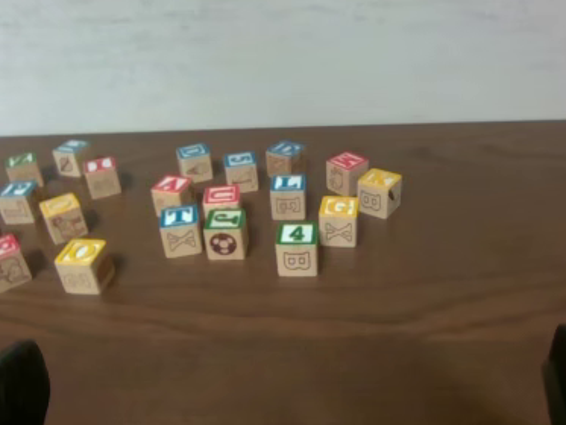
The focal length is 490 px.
**Question:** Camera's view: is rightward or leftward the way to push the cube at (380, 184) so it ends up touching the block at (84, 261)?
[A] leftward [B] rightward
**Answer:** [A]

**Question:** If you swept your eyes up from the bottom edge of the picture, which of the block at (84, 261) or the cube at (380, 184) would you come to first?
[A] the block [B] the cube
**Answer:** [A]

**Question:** If the cube at (380, 184) were spun around to face directly toward the block at (84, 261), which side of the picture would it be facing, left or right?
[A] left [B] right
**Answer:** [A]

